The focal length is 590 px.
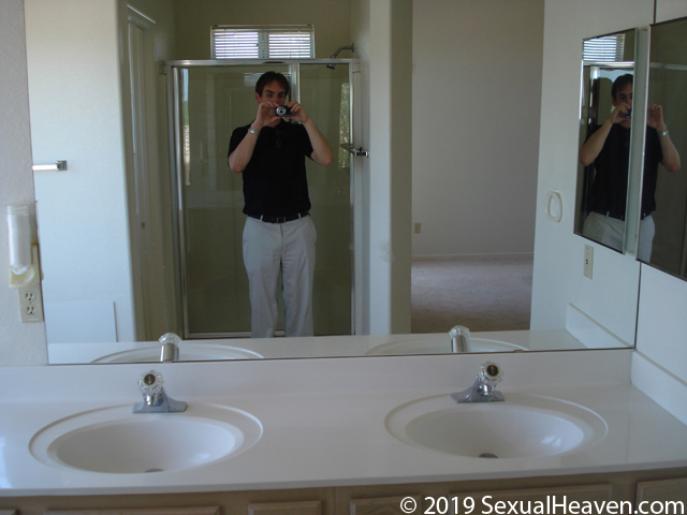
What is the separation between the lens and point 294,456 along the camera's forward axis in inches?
48.4

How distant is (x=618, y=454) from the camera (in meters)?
1.23

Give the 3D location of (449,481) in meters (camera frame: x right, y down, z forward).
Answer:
(0.21, 0.45, 1.18)

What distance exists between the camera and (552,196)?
165 cm

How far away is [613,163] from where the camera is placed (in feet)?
5.21

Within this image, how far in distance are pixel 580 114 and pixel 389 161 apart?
0.54 metres

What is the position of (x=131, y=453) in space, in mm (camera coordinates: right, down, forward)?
(-505, 467, 1407)

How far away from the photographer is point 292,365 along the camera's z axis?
5.16ft

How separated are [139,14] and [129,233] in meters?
0.56

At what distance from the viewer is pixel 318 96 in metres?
1.58

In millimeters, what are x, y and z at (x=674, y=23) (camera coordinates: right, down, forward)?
(769, -544, 1371)

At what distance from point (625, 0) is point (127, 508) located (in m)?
1.67

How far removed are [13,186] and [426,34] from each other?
113 cm

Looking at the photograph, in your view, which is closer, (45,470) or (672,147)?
(45,470)

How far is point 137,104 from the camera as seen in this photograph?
1519 millimetres

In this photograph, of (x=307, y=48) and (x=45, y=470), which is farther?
(x=307, y=48)

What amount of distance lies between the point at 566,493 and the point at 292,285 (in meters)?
0.86

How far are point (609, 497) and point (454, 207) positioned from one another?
2.50 feet

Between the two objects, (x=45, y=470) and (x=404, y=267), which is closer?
(x=45, y=470)

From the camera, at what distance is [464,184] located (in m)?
1.55

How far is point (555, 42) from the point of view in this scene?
5.20 feet
